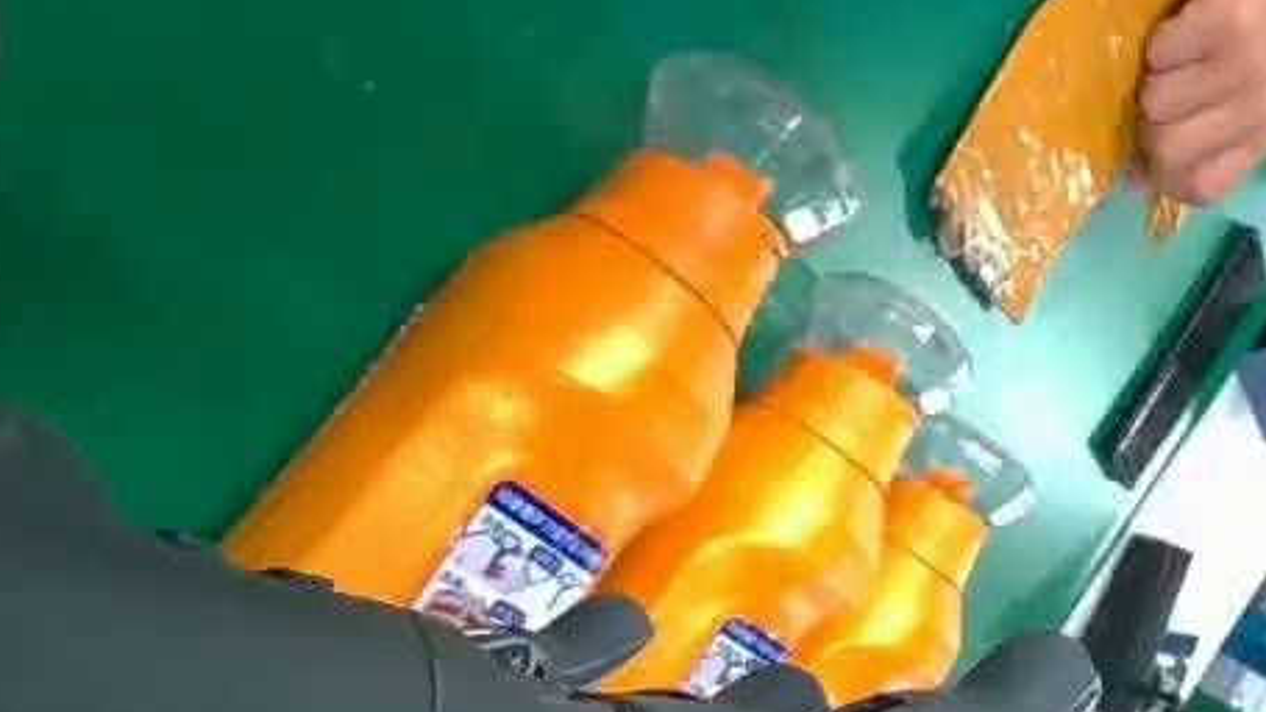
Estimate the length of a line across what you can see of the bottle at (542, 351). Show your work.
Real size ≈ 7.5 cm
Opposite edges: (457, 273), (692, 490)
Size in pixels = √((692 − 457)² + (490 − 273)²) = 320 px
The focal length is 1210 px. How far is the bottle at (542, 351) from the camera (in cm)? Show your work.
Depth = focal length × real size / size in pixels = 1210 × 7.5 / 320 = 28.4 cm
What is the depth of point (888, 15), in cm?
38.3
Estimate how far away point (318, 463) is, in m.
0.26
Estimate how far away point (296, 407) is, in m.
0.28
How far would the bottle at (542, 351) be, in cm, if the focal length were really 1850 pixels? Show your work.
Depth = focal length × real size / size in pixels = 1850 × 7.5 / 320 = 43.4 cm
